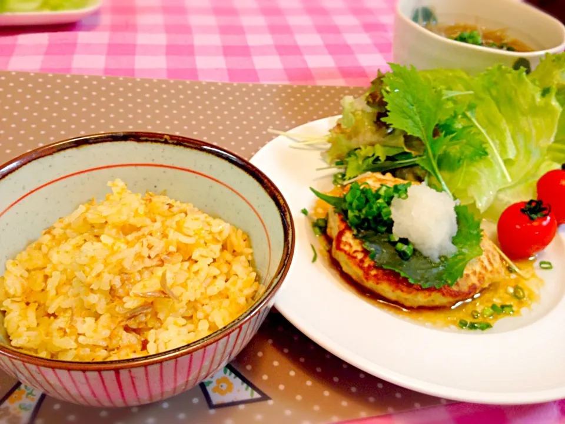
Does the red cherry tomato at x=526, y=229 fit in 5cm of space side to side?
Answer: Yes.
